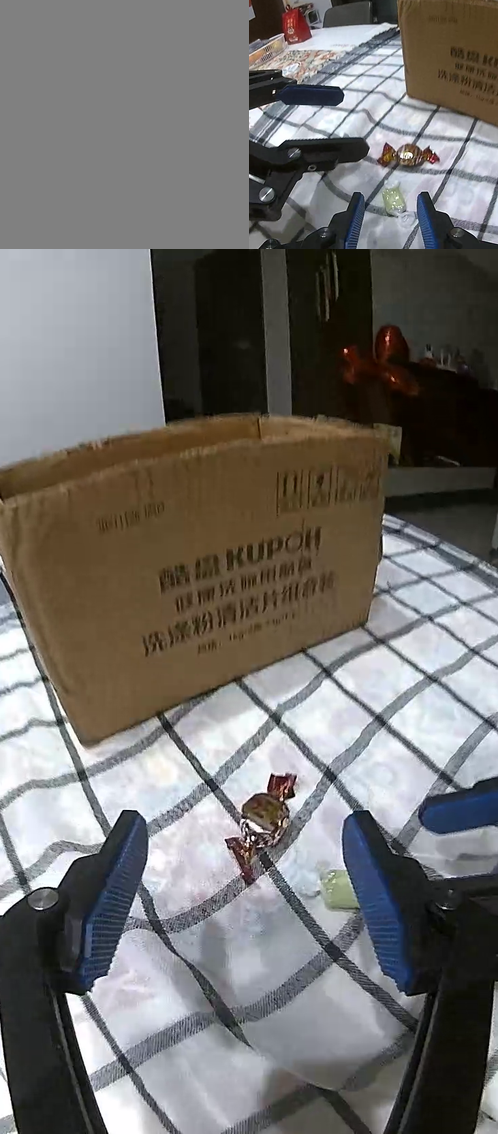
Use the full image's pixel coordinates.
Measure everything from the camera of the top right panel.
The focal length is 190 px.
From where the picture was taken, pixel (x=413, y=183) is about 17.7 centimetres away.
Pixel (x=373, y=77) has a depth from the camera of 35.3 centimetres.
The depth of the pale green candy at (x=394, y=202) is 15.6 centimetres.
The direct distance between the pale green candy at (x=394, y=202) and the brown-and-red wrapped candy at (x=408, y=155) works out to 5.1 centimetres.
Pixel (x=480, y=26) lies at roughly 14.4 centimetres from the camera.
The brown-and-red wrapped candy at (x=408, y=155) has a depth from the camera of 18.5 centimetres.
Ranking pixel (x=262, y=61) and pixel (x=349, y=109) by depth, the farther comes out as pixel (x=262, y=61).
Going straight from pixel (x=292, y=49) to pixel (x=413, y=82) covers 73.0 centimetres.
